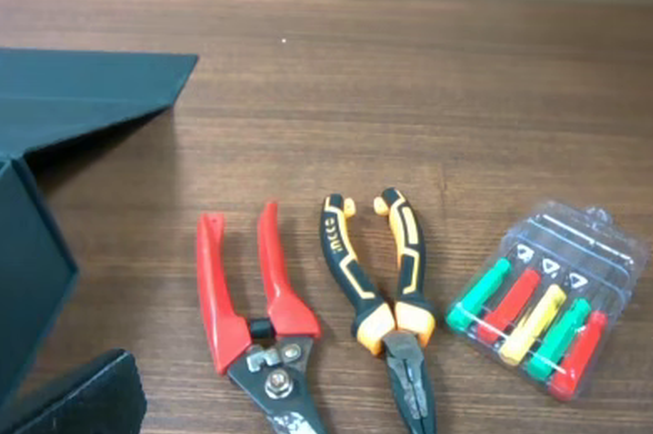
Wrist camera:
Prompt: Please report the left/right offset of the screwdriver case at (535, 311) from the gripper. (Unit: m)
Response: right by 0.065 meters

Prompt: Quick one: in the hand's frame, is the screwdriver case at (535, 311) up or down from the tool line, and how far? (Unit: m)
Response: down by 0.105 meters

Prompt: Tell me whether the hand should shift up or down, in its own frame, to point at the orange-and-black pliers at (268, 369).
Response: down

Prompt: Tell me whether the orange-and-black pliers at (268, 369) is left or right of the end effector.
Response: left

